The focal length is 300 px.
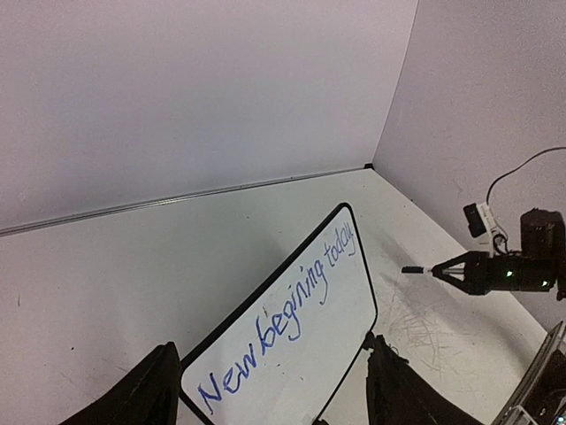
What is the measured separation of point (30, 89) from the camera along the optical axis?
40.4 centimetres

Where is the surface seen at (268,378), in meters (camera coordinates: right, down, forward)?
(-0.007, 0.163, 0.256)

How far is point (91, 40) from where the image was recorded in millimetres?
418

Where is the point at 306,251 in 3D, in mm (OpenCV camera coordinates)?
(32, 46, 312)

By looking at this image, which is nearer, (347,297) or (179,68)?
(347,297)

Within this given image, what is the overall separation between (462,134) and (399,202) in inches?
10.18

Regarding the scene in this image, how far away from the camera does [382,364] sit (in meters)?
0.081

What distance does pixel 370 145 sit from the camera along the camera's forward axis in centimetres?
92.9

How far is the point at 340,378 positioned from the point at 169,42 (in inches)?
24.89

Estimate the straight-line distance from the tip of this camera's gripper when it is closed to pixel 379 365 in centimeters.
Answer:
3.5

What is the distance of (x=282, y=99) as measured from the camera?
26.97 inches

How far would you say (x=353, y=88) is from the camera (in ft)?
2.487

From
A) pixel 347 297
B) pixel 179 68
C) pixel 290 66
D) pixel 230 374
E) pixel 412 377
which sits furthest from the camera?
pixel 290 66

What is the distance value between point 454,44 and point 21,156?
1050 mm

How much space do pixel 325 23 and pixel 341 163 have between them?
16.95 inches

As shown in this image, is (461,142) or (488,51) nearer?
(488,51)

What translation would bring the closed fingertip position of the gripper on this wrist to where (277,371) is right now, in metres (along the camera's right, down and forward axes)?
(0.001, 0.109, 0.172)

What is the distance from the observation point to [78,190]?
571 millimetres

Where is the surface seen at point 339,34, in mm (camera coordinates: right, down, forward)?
(154, -419, 639)

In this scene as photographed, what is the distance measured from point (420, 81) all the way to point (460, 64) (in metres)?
0.141

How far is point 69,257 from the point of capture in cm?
47.4

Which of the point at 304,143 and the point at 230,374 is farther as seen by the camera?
the point at 304,143

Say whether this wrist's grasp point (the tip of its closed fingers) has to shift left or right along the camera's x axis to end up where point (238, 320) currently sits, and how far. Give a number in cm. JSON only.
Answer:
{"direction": "left", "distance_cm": 3.1}

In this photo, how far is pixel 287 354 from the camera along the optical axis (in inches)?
10.98

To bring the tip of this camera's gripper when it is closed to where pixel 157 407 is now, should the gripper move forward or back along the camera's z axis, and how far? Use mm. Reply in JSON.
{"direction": "back", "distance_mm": 17}

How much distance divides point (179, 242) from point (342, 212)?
0.330 metres

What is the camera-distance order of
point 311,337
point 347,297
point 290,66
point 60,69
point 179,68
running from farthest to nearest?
1. point 290,66
2. point 179,68
3. point 60,69
4. point 347,297
5. point 311,337
